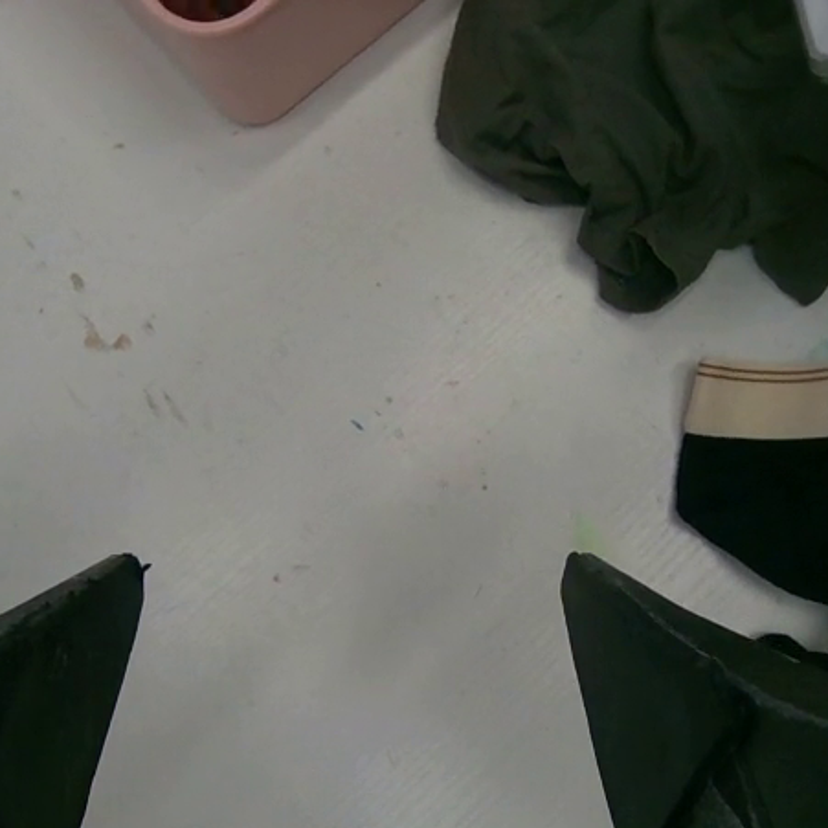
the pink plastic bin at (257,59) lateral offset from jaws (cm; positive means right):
-4.5
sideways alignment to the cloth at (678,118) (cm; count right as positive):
+14.1
